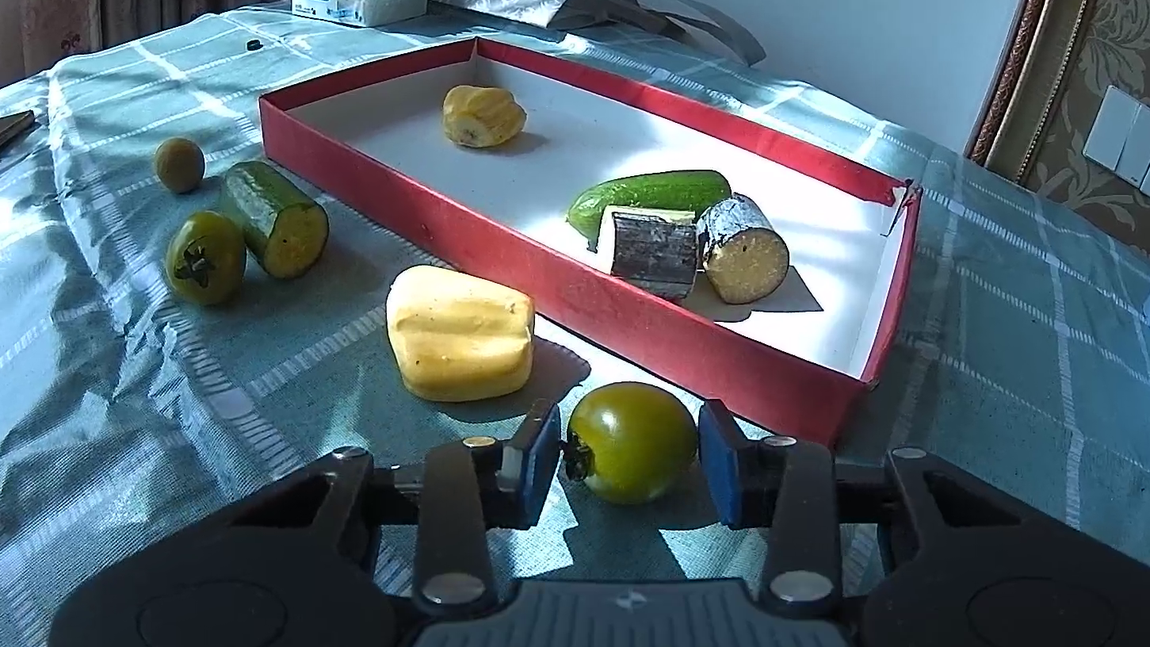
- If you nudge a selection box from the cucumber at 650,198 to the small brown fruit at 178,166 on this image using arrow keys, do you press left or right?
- left
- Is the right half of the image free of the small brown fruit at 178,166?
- yes
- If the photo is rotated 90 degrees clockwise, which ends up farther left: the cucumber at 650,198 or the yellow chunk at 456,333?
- the yellow chunk
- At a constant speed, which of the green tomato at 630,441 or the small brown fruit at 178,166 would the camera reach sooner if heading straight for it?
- the green tomato
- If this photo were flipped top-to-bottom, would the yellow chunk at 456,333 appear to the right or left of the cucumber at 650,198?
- left
